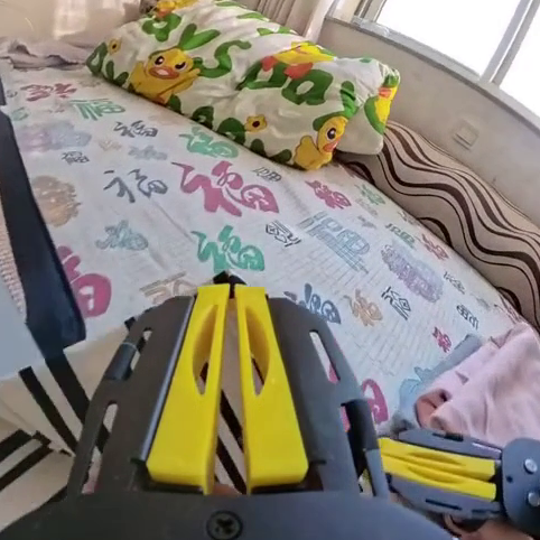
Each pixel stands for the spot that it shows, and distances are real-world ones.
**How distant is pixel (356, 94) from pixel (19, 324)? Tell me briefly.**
About 44.8 inches apart.

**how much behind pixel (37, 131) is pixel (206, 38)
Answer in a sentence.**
I'd say 14.8 inches.

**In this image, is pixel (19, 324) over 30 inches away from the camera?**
No

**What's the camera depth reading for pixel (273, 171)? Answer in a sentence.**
The depth is 36.3 inches.

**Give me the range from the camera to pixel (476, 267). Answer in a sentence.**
It's about 42.8 inches away.

